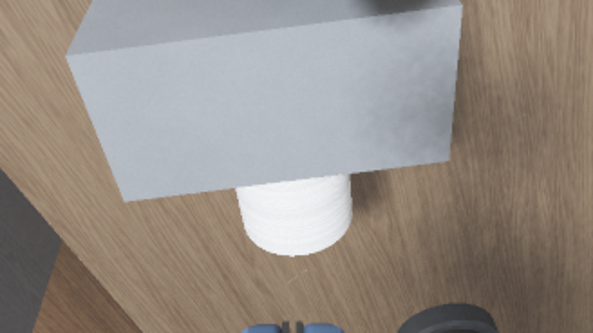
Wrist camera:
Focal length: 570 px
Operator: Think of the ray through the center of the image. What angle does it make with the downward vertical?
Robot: approximately 40 deg
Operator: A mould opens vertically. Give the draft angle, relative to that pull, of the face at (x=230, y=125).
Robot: approximately 90 deg
